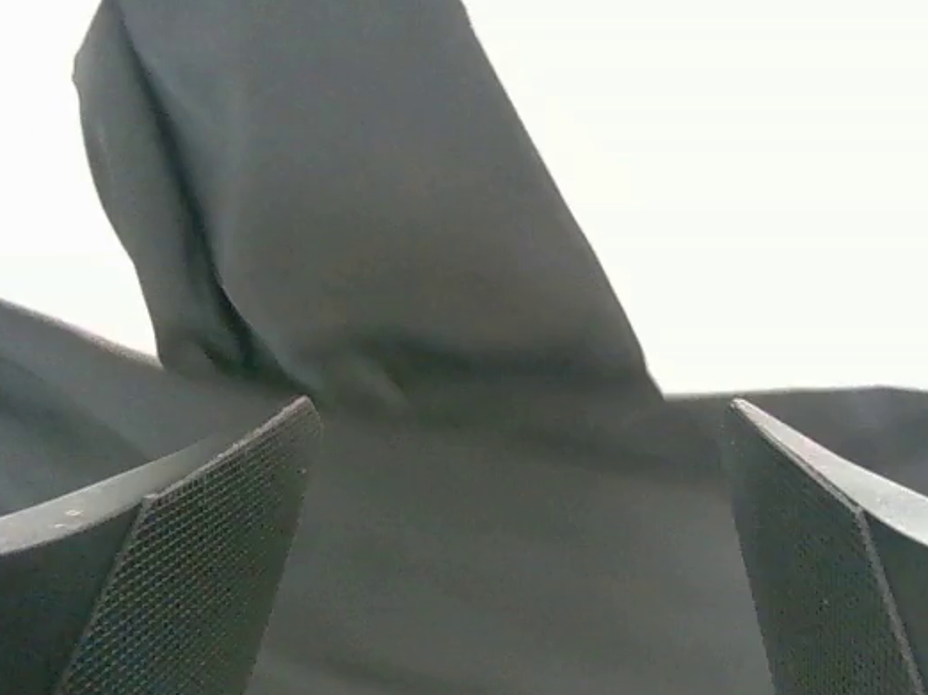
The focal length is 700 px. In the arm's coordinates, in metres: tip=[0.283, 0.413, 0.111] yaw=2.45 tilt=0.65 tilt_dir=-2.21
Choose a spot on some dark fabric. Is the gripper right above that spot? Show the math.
Dark fabric: pixel (345, 226)
Going straight down, the gripper lands at: (538, 322)
Error right in the image: about -0.062 m
Error up in the image: about 0.032 m
Image right, in the arm's axes = (cos(yaw), sin(yaw)) = (cos(2.45), sin(2.45)) = (-0.770, 0.638)
Image up, in the arm's axes = (-sin(yaw), cos(yaw)) = (-0.638, -0.770)
Move = error right * image right + error up * image up = -0.062 * (-0.770, 0.638) + 0.032 * (-0.638, -0.770) = (0.027, -0.064) m
Goal = tip + move = (0.283, 0.413) + (0.027, -0.064) = (0.310, 0.349) m
Length of the move = sqrt(0.027^2 + (-0.064)^2) = 0.069 m
Lined up (within 0.02 m)? 0.069 >= 0.02, so no
